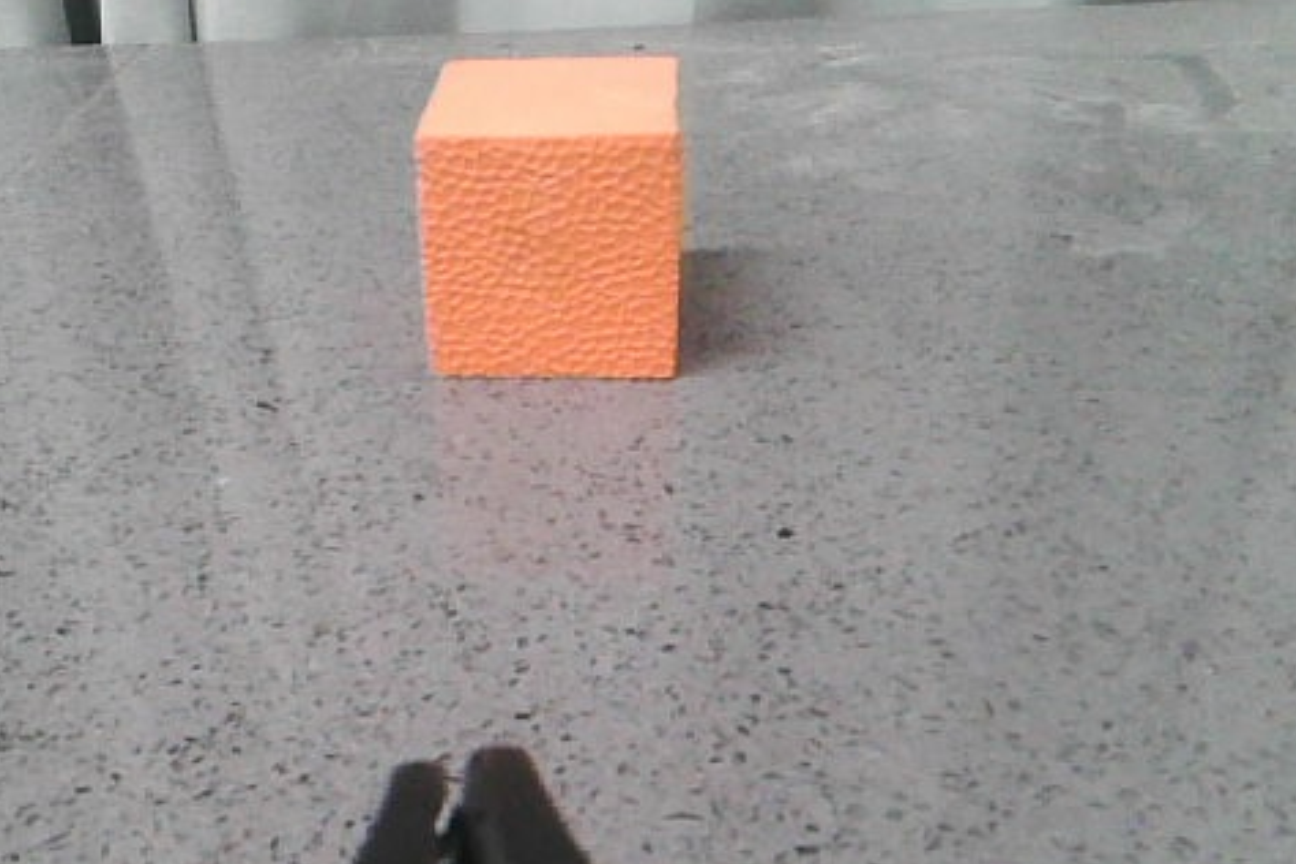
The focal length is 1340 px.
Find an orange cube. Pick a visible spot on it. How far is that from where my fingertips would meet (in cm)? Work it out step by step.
Where the fingertips would meet: pixel (490, 860), depth ≈ 11.7 cm
Orange cube: pixel (553, 214), depth ≈ 30.3 cm
Forward = object depth - fingertip depth = 30.3 - 11.7 = 18.6 cm
Right of the fingertips ≈ 1.9 cm
Down from the fingertips ≈ -9.4 cm
Total distance = √(forward² + right² + down²) = √(18.6² + 1.9² + (-9.4)²) = 20.9 cm
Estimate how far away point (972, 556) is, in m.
0.254
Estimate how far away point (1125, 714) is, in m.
0.215
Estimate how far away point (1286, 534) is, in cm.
25.5
